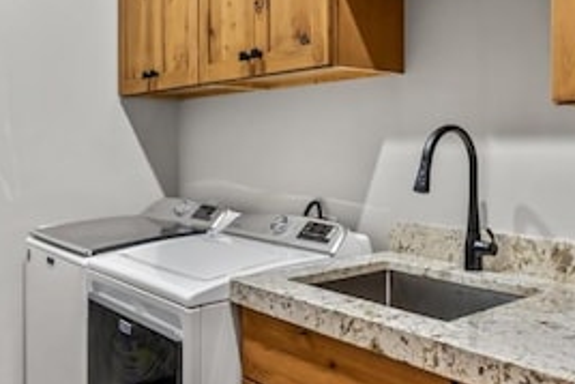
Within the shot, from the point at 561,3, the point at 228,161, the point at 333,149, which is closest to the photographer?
the point at 561,3

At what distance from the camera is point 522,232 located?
65.6 inches

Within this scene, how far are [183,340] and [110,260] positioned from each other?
1.81ft

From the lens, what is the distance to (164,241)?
2.28 m

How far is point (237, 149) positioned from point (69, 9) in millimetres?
942

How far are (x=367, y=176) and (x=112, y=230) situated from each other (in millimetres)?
1021

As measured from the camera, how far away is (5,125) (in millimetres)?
2615

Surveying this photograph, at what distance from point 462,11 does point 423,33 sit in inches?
5.9

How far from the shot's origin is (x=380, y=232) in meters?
2.06

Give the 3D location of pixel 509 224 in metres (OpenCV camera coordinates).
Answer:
(0.61, 0.08, 1.69)

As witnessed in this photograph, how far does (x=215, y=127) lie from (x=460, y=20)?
137cm

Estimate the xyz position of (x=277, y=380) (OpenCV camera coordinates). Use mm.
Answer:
(-19, 441, 1521)

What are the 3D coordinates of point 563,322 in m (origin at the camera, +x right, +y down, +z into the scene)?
(0.53, 0.25, 1.20)

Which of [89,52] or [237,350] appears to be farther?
[89,52]

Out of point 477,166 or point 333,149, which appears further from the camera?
point 333,149

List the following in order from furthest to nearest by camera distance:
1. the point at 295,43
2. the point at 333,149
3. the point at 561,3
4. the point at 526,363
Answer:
the point at 333,149 > the point at 295,43 > the point at 561,3 > the point at 526,363

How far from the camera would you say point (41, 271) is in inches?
96.9

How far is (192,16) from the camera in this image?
2322mm

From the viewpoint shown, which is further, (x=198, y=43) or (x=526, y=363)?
(x=198, y=43)

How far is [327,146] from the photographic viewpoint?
2.26 m

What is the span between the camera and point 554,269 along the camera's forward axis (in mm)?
1568

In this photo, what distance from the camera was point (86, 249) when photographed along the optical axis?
7.08 ft

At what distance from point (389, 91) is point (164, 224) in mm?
1156
